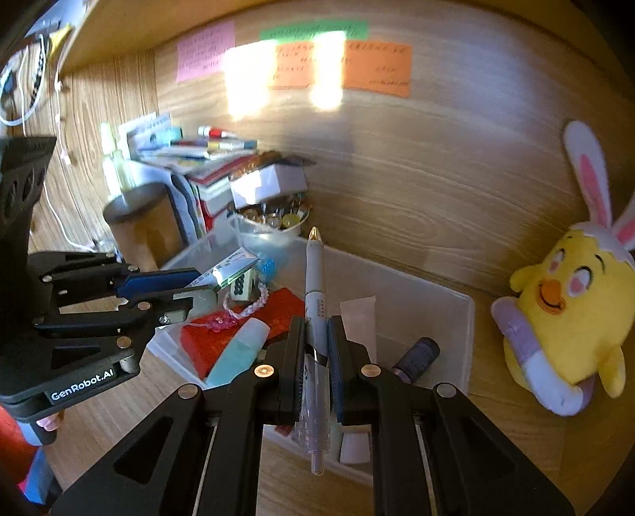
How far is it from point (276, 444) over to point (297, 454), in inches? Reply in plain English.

In the real scene, point (276, 444) and point (297, 454) are separated by 0.7 in, point to point.

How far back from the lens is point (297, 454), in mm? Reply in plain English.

From the lens, point (297, 454) is about 148 mm away.

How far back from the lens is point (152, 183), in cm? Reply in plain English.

Measured from the camera, point (152, 183) is 25.4 cm away.

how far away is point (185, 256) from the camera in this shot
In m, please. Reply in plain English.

In camera coordinates, point (185, 256) has a depth of 0.209 m.

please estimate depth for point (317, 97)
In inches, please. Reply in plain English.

In camera coordinates, point (317, 97) has a depth of 9.6 in.

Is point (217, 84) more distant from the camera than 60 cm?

No.

